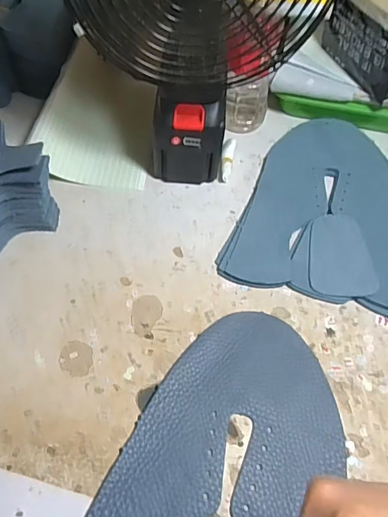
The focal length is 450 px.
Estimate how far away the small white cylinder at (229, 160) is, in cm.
53.0
